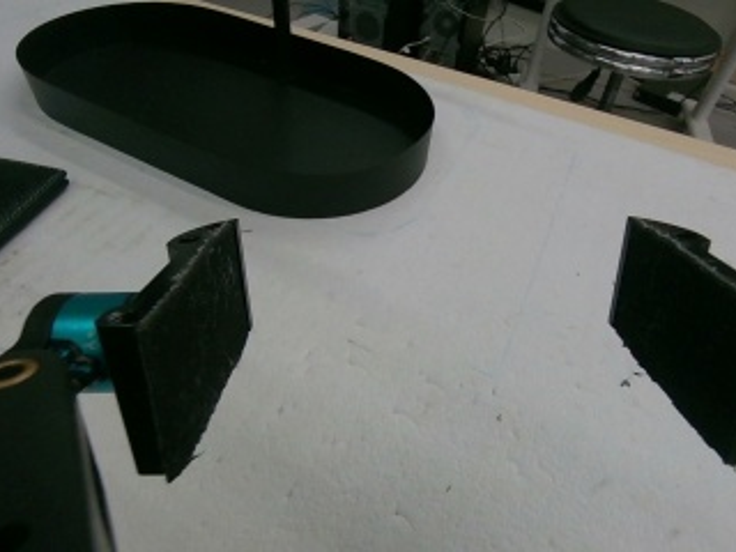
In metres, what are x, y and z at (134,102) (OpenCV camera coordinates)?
(-0.163, -0.122, 0.356)

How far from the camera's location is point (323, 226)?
275mm

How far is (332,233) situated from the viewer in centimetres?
27.1

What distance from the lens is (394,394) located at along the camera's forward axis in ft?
0.67

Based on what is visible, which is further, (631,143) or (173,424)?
(631,143)

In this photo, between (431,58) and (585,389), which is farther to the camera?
(431,58)

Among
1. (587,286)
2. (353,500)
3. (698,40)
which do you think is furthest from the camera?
(698,40)

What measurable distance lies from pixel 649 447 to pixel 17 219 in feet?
1.01

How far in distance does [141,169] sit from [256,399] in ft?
0.58

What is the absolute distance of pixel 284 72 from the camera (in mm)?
387

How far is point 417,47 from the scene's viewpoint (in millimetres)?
1669

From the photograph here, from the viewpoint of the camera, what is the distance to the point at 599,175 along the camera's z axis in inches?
12.76

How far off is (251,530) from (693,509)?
6.21 inches

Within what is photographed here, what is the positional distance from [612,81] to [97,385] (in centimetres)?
115.6

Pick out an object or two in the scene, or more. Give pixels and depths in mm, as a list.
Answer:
- tray [226,109]: 358 mm

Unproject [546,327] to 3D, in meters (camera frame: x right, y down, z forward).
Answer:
(0.085, 0.025, 0.234)

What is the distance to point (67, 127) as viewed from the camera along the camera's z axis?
329 mm

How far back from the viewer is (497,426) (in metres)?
0.20
